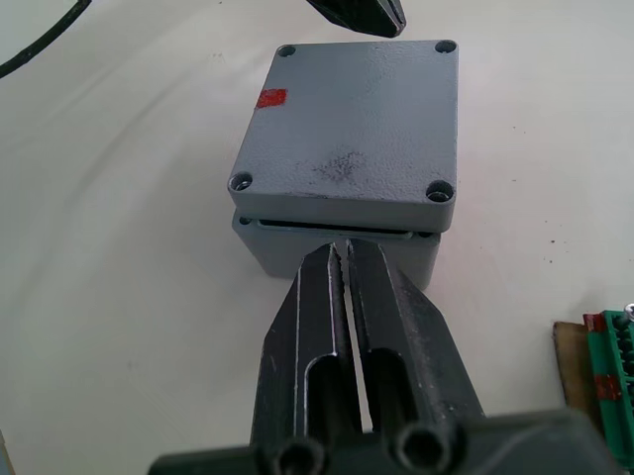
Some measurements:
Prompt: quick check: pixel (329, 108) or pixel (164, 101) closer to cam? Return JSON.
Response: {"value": "pixel (329, 108)"}

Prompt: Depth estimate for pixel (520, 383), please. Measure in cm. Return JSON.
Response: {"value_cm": 13.5}

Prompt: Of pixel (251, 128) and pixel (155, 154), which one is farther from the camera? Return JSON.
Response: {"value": "pixel (155, 154)"}

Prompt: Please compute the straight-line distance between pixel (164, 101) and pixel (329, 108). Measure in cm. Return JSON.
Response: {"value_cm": 14.1}

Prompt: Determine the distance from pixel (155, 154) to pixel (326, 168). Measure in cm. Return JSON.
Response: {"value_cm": 13.1}

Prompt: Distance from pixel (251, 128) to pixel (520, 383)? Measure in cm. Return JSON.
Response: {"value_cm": 12.7}

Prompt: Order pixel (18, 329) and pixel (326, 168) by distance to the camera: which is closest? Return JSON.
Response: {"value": "pixel (326, 168)"}

